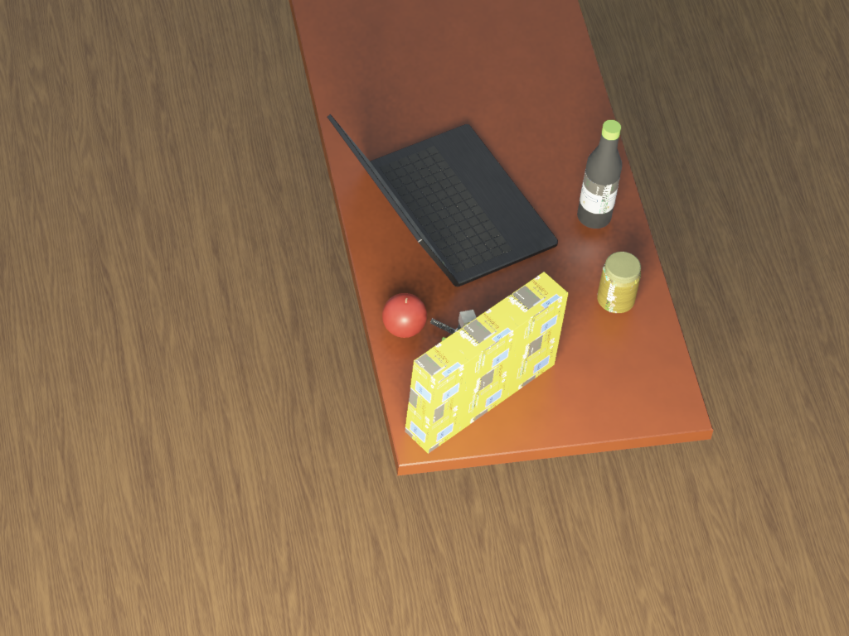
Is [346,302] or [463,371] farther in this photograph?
[346,302]

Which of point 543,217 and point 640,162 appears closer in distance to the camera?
point 543,217

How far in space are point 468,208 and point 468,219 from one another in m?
0.027

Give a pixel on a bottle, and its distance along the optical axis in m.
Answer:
(601, 180), 4.752 m

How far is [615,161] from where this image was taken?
15.535ft

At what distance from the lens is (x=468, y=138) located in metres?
4.941

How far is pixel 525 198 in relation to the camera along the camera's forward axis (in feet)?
15.967

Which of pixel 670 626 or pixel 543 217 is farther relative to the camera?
pixel 670 626

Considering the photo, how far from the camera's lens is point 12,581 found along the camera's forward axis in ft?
17.015

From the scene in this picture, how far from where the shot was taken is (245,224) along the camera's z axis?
18.884 feet

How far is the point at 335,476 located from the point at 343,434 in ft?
0.332

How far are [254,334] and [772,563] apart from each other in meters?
1.115

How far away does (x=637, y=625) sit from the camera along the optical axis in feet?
17.179

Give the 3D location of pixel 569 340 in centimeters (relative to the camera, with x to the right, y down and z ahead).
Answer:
(24.2, 3.8, 469.7)

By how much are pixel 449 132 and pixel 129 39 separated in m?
1.321

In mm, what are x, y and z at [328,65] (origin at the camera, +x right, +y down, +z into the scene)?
(-172, -454, 5039)

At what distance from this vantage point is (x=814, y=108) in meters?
6.083

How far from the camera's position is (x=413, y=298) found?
15.229ft

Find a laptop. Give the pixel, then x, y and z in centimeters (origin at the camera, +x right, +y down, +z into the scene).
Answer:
[458, 204], at (5.9, -19.7, 484.5)
